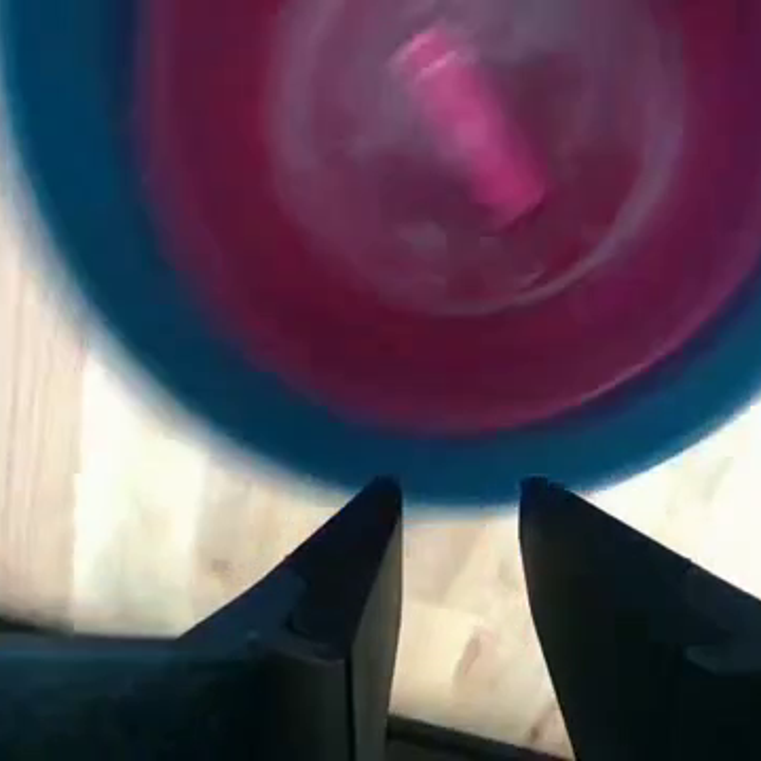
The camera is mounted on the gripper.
**Question:** At which pixel can you see the magenta bowl, and how far away, in inches? Don't guess: give can't see it if it isn't shown.
**Answer:** 485,233, 9 in

